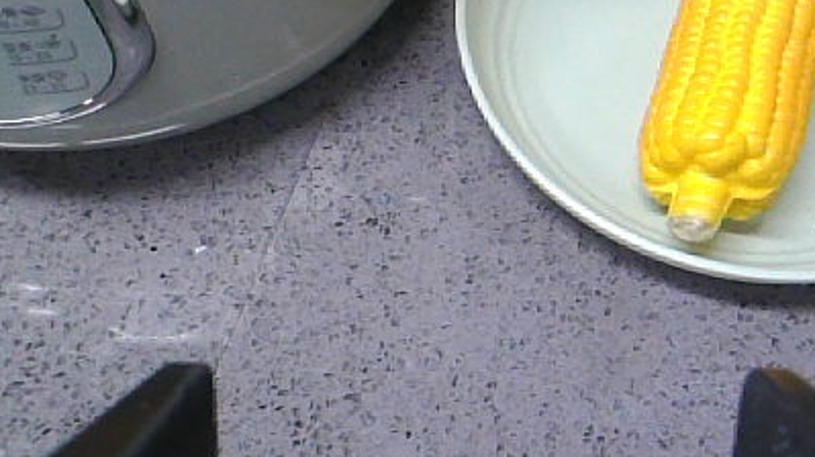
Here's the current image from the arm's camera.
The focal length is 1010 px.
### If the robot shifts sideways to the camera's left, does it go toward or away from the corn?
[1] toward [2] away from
2

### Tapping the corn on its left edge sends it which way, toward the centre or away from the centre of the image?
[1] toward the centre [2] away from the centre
2

